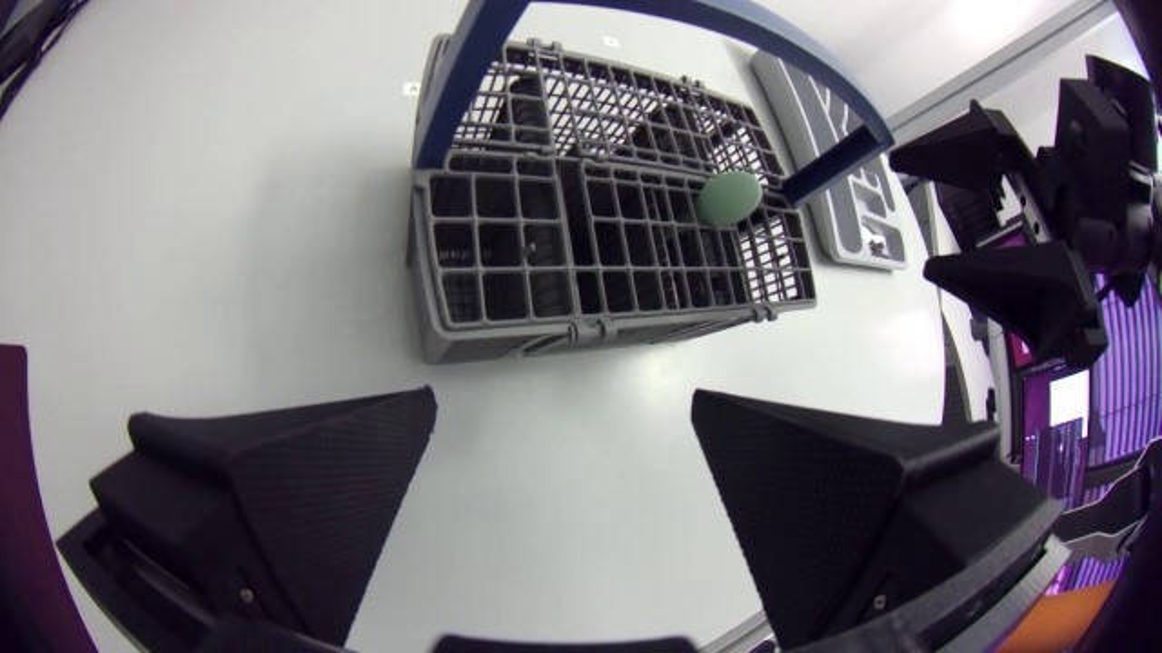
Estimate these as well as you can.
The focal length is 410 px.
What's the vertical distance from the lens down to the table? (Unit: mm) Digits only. 256
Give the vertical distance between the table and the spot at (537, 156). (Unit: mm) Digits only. 122
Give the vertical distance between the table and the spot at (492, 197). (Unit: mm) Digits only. 113
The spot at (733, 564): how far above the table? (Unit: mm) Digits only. 0
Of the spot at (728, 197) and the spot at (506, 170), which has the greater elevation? spot at (728, 197)
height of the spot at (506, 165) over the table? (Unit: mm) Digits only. 119
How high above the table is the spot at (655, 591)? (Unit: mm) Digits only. 0
